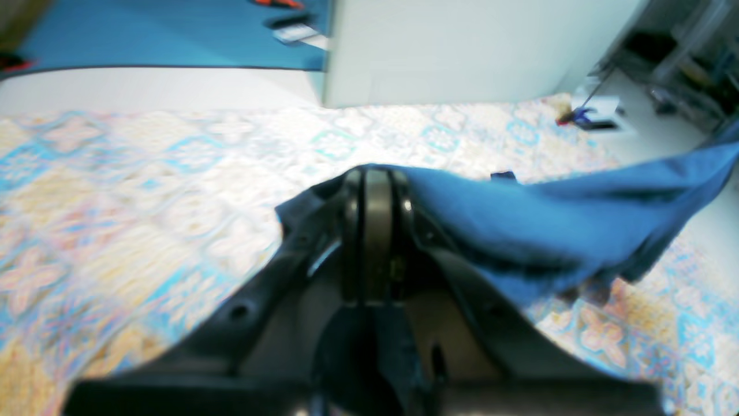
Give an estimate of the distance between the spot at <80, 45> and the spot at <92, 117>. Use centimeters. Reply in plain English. Measured point to point, the spot at <80, 45> and the spot at <92, 117> are 28.4 centimeters apart.
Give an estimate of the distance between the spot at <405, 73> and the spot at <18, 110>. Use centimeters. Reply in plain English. Measured point to point, the spot at <405, 73> and the spot at <18, 110> are 71.5 centimeters apart.
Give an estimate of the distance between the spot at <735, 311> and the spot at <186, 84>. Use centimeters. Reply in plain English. Measured point to point, the spot at <735, 311> and the spot at <186, 84> are 117.1 centimeters apart.
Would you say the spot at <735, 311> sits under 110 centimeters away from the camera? Yes
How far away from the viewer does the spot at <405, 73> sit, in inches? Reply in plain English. The range from the camera to the spot at <405, 73> is 26.8 inches.
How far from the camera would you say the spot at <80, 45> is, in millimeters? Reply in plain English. The estimated depth of the spot at <80, 45> from the camera is 682 millimeters.
